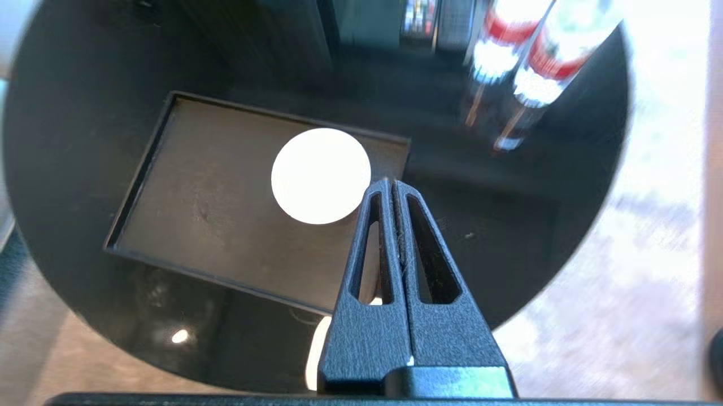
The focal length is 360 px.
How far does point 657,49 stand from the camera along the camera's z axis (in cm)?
98.5

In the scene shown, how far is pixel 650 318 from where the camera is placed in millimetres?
803

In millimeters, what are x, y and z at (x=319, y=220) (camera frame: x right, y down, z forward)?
(-55, 18, 457)

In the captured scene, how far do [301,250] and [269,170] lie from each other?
123 mm

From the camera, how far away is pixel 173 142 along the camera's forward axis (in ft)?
1.740

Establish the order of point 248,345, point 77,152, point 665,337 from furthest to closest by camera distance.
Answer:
1. point 665,337
2. point 77,152
3. point 248,345

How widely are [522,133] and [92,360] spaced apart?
3.483ft

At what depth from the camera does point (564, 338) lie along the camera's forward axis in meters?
0.805

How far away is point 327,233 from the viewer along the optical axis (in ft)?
1.551

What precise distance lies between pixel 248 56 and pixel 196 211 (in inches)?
10.43

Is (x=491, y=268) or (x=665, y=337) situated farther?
(x=665, y=337)

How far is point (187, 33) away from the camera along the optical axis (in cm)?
60.1

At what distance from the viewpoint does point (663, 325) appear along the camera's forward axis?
2.615ft

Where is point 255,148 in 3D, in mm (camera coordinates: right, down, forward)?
(-152, -83, 514)

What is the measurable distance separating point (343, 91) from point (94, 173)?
1.278ft

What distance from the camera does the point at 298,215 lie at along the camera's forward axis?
17.93 inches

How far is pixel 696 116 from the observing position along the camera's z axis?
3.036 feet

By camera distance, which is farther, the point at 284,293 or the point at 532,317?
the point at 532,317

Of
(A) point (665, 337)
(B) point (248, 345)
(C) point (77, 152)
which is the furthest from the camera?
(A) point (665, 337)

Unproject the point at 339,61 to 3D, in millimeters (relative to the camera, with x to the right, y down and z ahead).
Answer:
(-37, -226, 563)

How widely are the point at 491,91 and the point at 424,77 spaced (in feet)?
0.325

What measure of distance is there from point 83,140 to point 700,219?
127.3 centimetres

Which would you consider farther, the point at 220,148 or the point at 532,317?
the point at 532,317
